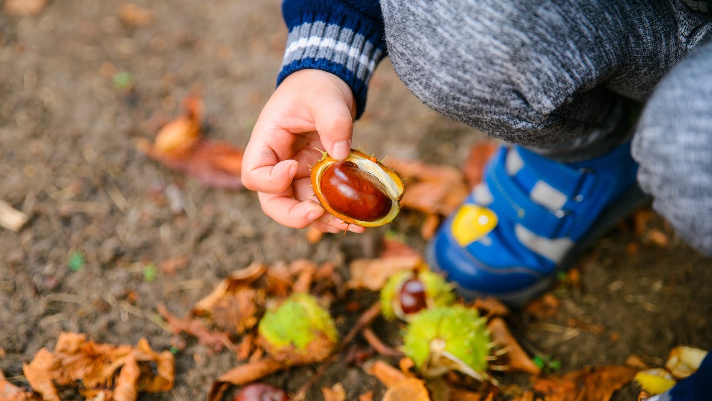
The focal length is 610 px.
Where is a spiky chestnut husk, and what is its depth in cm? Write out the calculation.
Position in the image: (354, 200)
Opposite edges: (311, 171), (399, 205)
Span in pixels = sqrt((399 - 311)^2 + (205 - 171)^2) = 94 px
Real span: about 5.0 cm
Depth = focal length * real span / span in pixels = 610 * 5.0 / 94 = 32.4 cm
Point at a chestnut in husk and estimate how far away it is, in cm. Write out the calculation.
Position in the image: (449, 342)
Opposite edges: (405, 332), (491, 352)
Span in pixels = sqrt((491 - 405)^2 + (352 - 332)^2) = 88 px
Real span: about 5.1 cm
Depth = focal length * real span / span in pixels = 610 * 5.1 / 88 = 35.4 cm
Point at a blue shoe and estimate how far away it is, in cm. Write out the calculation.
Position in the image: (531, 222)
Opposite edges: (435, 269), (636, 164)
Span in pixels = sqrt((636 - 435)^2 + (269 - 164)^2) = 227 px
Real span: about 15.2 cm
Depth = focal length * real span / span in pixels = 610 * 15.2 / 227 = 40.8 cm
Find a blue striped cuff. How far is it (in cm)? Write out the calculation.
Position in the image: (332, 55)
Opposite edges: (287, 39), (372, 69)
Span in pixels = sqrt((372 - 287)^2 + (69 - 39)^2) = 90 px
Real span: about 4.9 cm
Depth = focal length * real span / span in pixels = 610 * 4.9 / 90 = 33.2 cm
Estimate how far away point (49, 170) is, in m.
0.475
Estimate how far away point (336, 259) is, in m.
0.436
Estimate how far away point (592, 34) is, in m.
0.278
